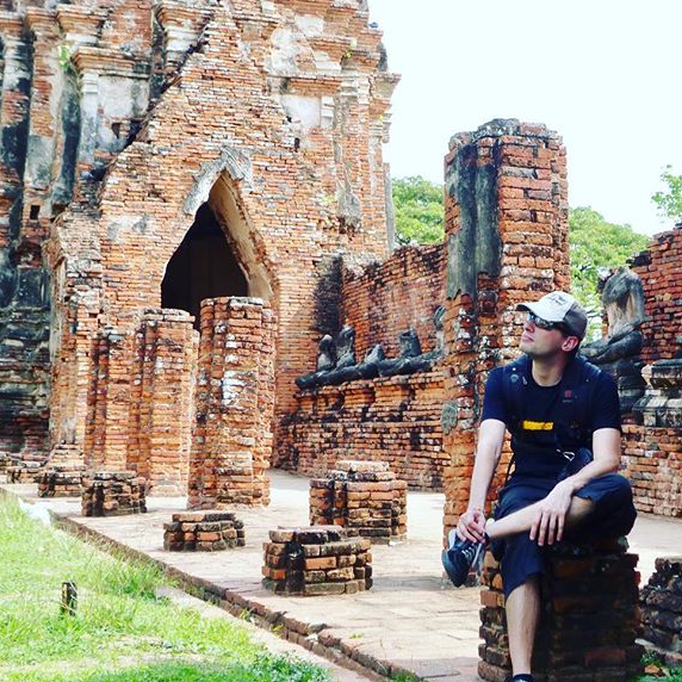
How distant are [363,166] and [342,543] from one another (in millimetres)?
17367

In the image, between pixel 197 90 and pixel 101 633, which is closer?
pixel 101 633

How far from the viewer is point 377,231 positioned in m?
22.6

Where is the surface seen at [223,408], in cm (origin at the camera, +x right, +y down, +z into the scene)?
(-109, 63, 1001)

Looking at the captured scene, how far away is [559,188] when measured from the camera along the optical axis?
6.07 meters

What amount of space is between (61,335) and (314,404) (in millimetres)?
4063

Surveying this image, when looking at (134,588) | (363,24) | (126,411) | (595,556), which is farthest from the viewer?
(363,24)

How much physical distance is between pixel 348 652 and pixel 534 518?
43.3 inches

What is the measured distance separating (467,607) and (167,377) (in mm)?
8029

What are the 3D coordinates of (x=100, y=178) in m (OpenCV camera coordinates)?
(-4.15, -2.81, 18.58)

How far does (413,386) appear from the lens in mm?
13876

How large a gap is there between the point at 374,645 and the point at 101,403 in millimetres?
10563

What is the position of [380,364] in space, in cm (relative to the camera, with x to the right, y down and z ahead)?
(55, 32, 1499)

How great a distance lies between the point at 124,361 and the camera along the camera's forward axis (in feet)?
46.5

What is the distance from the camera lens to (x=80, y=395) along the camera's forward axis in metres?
15.8

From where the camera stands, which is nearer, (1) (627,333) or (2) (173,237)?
(1) (627,333)

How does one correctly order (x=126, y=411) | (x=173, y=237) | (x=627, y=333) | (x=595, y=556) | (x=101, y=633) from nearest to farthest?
(x=595, y=556) → (x=101, y=633) → (x=627, y=333) → (x=126, y=411) → (x=173, y=237)

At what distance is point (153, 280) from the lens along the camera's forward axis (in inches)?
685

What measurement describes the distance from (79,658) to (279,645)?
804mm

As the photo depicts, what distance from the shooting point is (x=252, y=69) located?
61.0 ft

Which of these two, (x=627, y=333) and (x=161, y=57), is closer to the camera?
(x=627, y=333)

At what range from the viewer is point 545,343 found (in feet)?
11.9

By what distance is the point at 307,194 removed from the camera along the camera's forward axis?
60.6 feet
